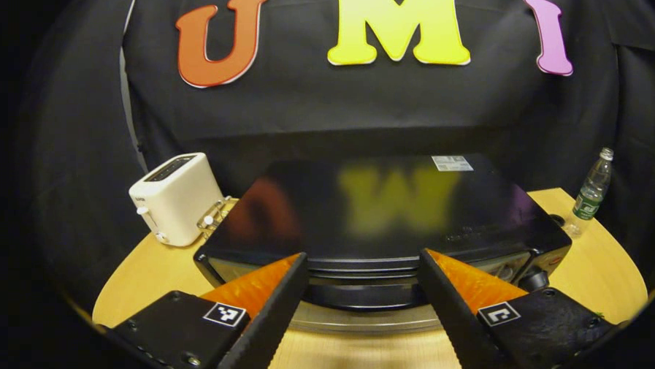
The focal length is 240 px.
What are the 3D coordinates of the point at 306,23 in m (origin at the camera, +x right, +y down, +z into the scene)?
(-0.067, -0.403, 0.404)

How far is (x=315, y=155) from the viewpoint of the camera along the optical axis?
0.544 meters

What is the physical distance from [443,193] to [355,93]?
1.167ft

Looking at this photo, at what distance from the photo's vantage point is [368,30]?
0.396 meters

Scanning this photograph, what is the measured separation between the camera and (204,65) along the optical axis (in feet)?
1.555

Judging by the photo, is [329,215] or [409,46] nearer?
[329,215]

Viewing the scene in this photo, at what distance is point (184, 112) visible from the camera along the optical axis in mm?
540

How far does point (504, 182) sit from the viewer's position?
0.661 ft

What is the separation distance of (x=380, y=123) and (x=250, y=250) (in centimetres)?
42.4

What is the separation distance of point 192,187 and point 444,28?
0.680 metres

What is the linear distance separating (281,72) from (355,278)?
49.5 cm

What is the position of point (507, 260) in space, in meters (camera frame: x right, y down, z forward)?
(0.121, 0.066, 0.120)

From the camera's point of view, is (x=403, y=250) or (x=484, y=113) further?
(x=484, y=113)

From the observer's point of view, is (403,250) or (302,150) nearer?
(403,250)

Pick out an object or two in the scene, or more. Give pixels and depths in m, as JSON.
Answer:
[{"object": "electric oven", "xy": [381, 223], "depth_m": 0.178}]

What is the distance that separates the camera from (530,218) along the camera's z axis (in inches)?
5.58

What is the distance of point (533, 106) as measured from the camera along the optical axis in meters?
0.380

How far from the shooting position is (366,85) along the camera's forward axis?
0.453 meters
